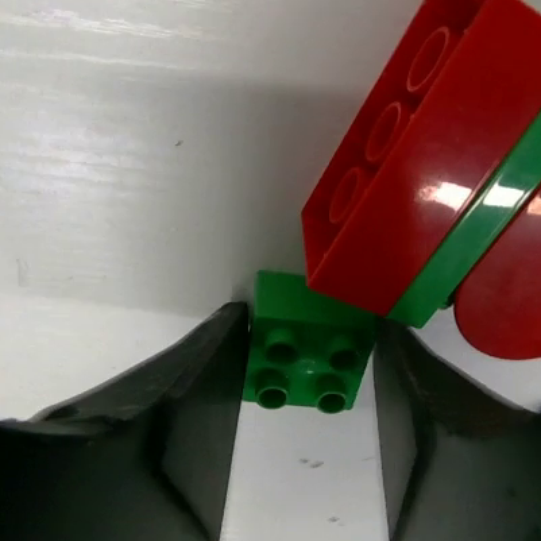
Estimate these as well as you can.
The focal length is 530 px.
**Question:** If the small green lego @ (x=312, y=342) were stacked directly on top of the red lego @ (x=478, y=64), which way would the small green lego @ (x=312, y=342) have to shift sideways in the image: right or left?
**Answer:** right

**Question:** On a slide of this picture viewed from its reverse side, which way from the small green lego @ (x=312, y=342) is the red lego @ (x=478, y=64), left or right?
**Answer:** left

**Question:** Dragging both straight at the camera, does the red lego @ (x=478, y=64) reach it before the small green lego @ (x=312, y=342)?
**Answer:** yes

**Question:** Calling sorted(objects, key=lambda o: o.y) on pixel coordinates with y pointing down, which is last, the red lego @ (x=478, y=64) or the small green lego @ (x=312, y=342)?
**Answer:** the small green lego

